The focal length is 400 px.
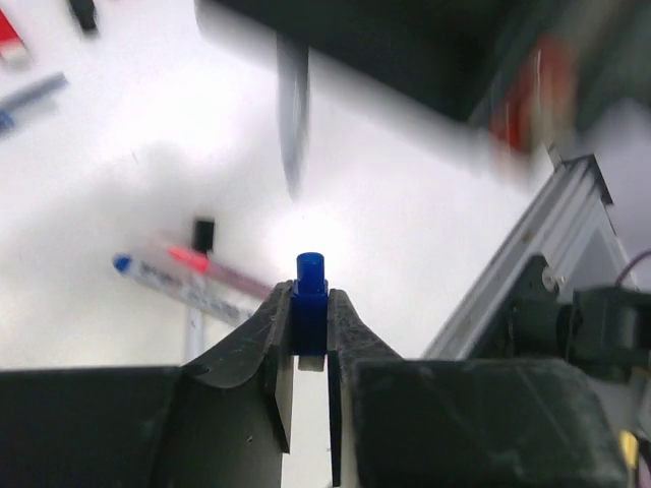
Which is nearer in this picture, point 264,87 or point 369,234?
point 264,87

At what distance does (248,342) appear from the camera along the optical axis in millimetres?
91

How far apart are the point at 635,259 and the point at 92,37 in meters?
0.771

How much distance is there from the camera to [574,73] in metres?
0.079

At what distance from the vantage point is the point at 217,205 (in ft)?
0.922

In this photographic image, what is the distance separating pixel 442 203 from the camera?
0.415 metres

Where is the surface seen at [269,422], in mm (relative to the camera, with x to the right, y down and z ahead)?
(-12, 35, 81)

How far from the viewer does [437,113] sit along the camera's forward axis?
0.096 metres

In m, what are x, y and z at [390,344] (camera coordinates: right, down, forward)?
(0.057, 0.087, 0.365)

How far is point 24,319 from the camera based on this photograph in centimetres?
21.8

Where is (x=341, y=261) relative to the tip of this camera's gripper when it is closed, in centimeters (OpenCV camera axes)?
(1.7, -0.6, 18.9)

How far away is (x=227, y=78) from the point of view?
290mm

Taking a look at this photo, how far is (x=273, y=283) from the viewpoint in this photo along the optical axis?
302 mm

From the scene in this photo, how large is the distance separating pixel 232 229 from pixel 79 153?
0.104 metres

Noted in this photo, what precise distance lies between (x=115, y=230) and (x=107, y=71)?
0.100m

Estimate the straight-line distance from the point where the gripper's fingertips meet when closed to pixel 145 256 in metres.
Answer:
0.153

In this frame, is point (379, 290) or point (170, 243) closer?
point (170, 243)

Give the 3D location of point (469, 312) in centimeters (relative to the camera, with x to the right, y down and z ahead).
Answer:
(15.2, 6.8, 42.9)

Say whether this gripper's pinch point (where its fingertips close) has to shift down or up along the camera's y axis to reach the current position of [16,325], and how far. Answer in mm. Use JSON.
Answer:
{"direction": "down", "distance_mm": 26}

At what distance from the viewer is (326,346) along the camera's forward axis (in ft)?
0.430

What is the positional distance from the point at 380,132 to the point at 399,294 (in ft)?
0.500

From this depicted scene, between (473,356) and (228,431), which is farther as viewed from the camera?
(473,356)

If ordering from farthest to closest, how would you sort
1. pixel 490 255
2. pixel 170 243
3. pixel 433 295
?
pixel 490 255 > pixel 433 295 > pixel 170 243

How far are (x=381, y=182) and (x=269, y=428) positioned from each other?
31.1 cm

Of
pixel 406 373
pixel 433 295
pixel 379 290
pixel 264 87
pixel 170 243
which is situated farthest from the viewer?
pixel 433 295

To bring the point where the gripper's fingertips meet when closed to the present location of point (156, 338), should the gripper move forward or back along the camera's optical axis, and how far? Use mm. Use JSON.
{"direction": "forward", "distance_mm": 105}

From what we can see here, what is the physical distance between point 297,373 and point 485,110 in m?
0.264
